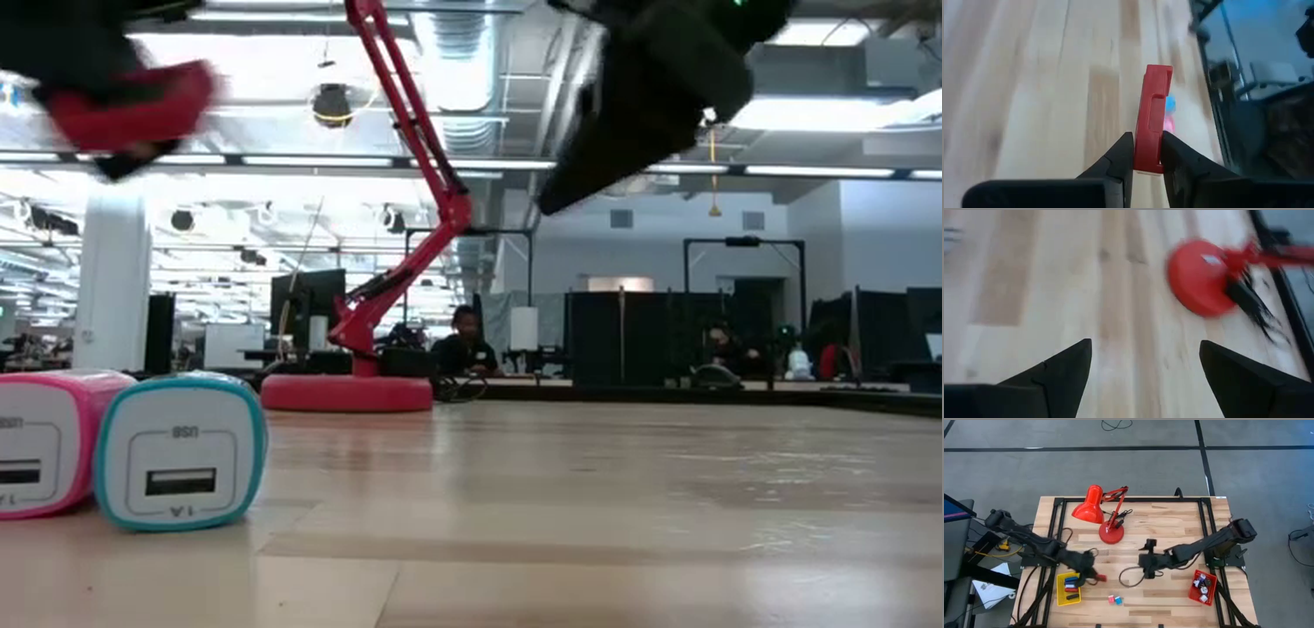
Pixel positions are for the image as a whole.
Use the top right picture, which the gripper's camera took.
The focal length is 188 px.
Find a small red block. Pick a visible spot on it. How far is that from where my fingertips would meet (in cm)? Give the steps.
Where the fingertips would meet: at (1147, 138), depth: about 11.0 cm
Small red block: at (1153, 115), depth: about 9.5 cm
Forward = object depth - fingertip depth = 9.5 - 11.0 = -1.5 cm
Right of the fingertips: about 0.2 cm
Down from the fingertips: about -1.4 cm
Total distance = sqrt(forward^2 + right^2 + down^2) = sqrt((-1.5)^2 + 0.2^2 + (-1.4)^2) = 2.1 cm
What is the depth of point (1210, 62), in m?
0.401
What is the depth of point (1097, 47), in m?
0.297
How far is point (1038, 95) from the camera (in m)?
0.232
